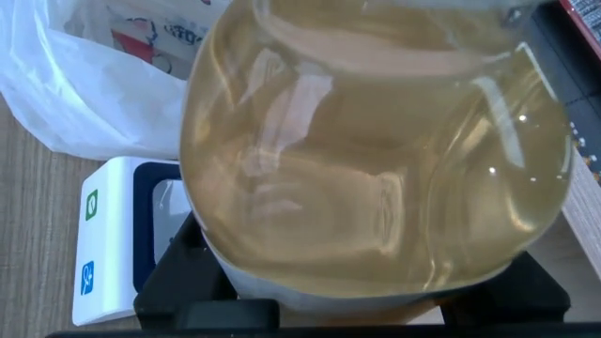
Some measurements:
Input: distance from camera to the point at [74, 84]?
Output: 6.7 inches.
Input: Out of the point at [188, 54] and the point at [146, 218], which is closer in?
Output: The point at [146, 218].
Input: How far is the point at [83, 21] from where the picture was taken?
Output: 10.5 inches.
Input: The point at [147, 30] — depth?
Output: 12.4 inches.
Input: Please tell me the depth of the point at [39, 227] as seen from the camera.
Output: 7.5 inches.
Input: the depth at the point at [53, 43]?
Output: 6.3 inches.
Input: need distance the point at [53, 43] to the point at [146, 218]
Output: 4.1 inches.
